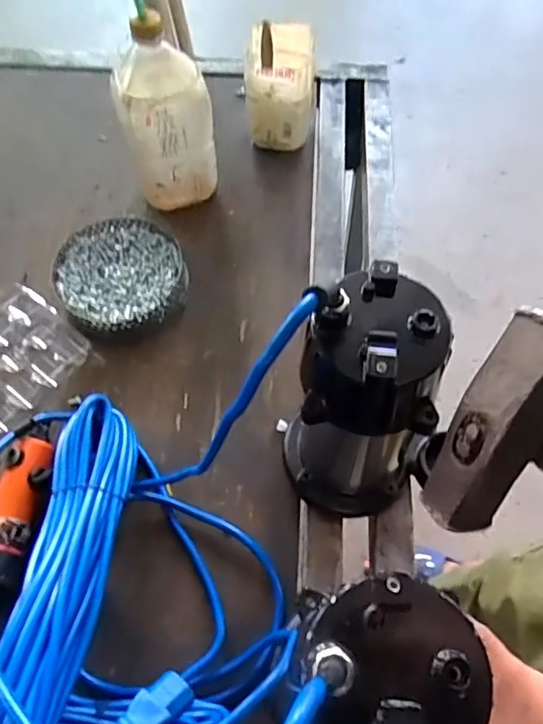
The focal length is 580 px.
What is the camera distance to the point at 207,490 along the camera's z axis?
1.752ft

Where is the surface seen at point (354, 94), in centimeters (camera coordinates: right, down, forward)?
(12.5, -40.1, 87.0)

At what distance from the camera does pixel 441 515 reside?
303 mm

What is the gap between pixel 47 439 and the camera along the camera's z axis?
0.551 meters

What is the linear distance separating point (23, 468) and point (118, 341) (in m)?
0.166

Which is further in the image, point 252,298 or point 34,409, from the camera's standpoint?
point 252,298

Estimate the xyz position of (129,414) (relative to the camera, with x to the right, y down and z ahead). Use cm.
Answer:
(-14.1, 5.2, 58.2)

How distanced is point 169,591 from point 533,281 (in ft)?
6.135

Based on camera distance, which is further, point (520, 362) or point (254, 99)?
point (254, 99)

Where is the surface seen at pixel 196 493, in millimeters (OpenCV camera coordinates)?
(-68, 121, 532)

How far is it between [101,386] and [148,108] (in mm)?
287

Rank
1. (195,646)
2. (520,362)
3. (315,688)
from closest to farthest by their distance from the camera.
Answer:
(315,688) < (520,362) < (195,646)

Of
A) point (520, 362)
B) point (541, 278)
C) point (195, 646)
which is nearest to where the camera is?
point (520, 362)

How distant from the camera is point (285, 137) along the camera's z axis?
2.459 feet

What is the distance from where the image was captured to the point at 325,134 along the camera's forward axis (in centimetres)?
77.3

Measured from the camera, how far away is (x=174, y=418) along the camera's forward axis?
57.7cm

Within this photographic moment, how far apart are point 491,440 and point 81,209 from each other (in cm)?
62.6

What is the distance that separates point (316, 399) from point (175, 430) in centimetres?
24.3

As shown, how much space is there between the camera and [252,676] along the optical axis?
450mm

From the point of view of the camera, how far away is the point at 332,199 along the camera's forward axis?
2.405ft

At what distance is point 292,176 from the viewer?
29.81 inches

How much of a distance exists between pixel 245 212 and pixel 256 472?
33.8cm

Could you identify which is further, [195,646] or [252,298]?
[252,298]
